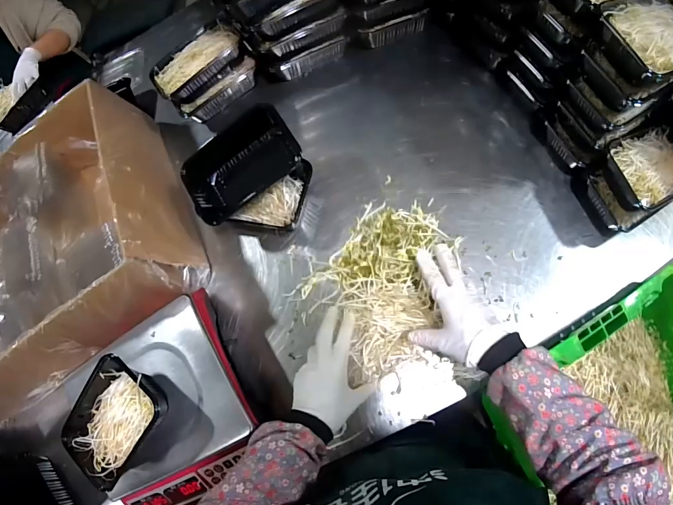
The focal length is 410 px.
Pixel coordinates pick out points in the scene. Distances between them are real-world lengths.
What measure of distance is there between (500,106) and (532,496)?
0.66 m

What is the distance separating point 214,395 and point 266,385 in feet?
0.36

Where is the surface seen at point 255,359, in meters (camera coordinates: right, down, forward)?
(-0.129, 0.168, 0.616)

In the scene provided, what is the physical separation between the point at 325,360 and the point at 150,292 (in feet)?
0.88

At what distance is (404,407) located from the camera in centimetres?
55.6

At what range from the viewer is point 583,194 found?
1.941 ft

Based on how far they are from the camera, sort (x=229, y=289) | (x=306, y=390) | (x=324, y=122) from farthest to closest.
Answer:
(x=229, y=289) → (x=324, y=122) → (x=306, y=390)

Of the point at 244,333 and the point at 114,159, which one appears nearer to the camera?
the point at 114,159

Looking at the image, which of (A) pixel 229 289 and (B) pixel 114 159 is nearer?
(B) pixel 114 159

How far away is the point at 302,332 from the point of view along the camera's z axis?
607mm

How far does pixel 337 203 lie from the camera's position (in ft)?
2.19

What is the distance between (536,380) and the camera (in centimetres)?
36.8

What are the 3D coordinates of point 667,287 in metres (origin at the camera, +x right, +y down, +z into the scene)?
(0.555, 0.044, 0.508)

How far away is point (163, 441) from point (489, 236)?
1.920 feet

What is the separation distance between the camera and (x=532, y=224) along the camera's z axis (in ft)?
2.01

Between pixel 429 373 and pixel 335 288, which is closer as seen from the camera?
pixel 429 373

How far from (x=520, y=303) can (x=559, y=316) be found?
2.73 inches

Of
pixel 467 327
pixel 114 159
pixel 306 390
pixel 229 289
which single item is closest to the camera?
pixel 467 327

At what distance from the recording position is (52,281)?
64.6 cm

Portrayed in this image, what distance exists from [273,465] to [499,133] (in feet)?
2.12

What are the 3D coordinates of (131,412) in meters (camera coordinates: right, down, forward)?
(-0.283, 0.211, 0.470)

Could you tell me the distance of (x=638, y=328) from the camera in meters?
0.60

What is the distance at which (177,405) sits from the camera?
19.64 inches
